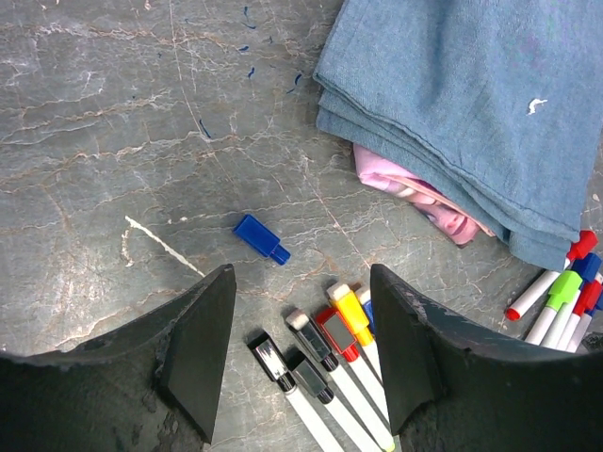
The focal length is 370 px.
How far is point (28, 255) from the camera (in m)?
0.169
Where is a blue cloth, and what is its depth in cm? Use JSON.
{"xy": [431, 82], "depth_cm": 20.6}
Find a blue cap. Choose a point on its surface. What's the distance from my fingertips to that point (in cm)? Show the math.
Where the fingertips would meet: at (301, 273), depth: about 14.9 cm
Blue cap: at (250, 230), depth: about 19.5 cm
Forward = object depth - fingertip depth = 19.5 - 14.9 = 4.6 cm
Right of the fingertips: about -2.8 cm
Down from the fingertips: about -1.7 cm
Total distance = sqrt(forward^2 + right^2 + down^2) = sqrt(4.6^2 + (-2.8)^2 + (-1.7)^2) = 5.6 cm
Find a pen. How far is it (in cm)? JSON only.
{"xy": [262, 347], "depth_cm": 19.7}
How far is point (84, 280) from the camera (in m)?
0.177
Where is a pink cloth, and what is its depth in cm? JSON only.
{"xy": [378, 173], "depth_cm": 21.2}
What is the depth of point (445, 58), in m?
0.200
